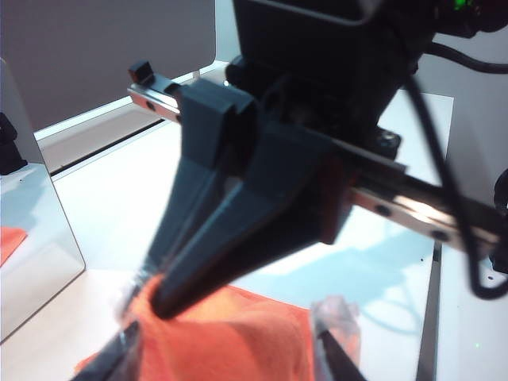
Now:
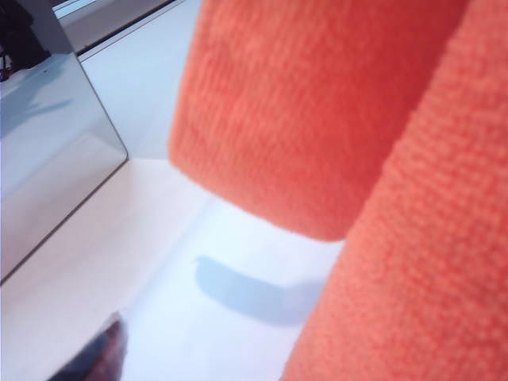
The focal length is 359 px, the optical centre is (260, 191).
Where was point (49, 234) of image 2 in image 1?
[10, 334]
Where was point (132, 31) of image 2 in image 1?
[103, 155]
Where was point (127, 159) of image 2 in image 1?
[84, 269]
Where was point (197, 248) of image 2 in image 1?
hidden
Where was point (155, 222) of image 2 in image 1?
[100, 325]
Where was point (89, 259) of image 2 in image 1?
[41, 356]
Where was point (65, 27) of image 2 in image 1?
[44, 148]
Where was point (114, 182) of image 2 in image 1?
[70, 289]
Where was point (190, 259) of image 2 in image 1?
hidden
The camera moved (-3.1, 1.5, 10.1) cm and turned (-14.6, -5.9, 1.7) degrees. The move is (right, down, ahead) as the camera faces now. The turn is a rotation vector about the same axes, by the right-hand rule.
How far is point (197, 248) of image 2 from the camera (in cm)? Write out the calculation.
In image 1: hidden, so can't triangulate
Depth by eye ≈ 26.8 cm
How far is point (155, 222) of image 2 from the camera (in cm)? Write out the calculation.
In image 1: (100, 325)
Lens distortion: small
With the camera's turn undone = (100, 325) rotated by (14.6, 5.9, -1.7) degrees = (153, 229)
Disparity in y = 229 - 222 = 7 px, too small to triangulate
Depth by eye ≈ 28.7 cm
